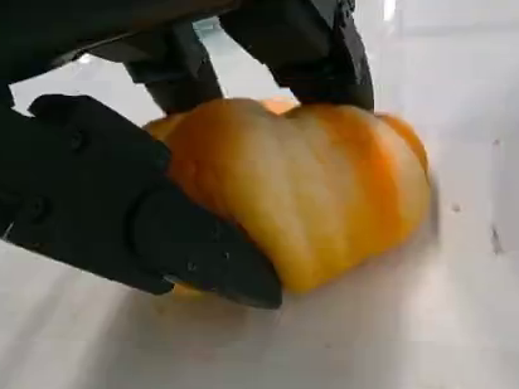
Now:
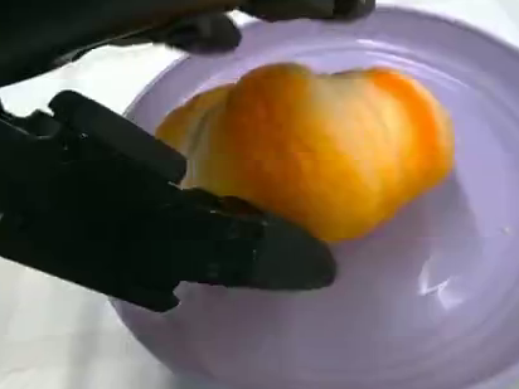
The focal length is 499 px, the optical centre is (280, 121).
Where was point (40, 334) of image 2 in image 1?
[468, 349]
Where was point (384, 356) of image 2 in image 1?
out of view
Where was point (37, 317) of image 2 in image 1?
[454, 324]
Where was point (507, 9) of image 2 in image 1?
out of view
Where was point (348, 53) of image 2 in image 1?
out of view
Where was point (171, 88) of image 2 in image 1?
out of view
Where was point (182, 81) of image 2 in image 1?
out of view
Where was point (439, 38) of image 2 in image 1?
out of view
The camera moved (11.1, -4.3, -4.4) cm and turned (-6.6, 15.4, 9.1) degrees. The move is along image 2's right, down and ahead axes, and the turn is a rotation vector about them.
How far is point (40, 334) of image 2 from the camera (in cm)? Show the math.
Match in image 1: (468, 349)
Lens distortion: small
Corrected for the turn = (468, 349) rotated by (6.6, -15.4, -9.1) degrees = (347, 252)
Shift in x = 347 - 40 = 307 px
Pixels from centre = 347 - 280 = 67 px
Depth = (focal length × move right - pixels from centre × move ahead) / shift = (499 × 11.1 - 67 × (-4.4)) / 307 = (5538.9 - (-294.8)) / 307 = 5833.7 / 307 = 19.0 cm
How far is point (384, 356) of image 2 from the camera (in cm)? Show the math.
Match in image 1: out of view, so can't triangulate
Estimated depth ≈ 16.0 cm
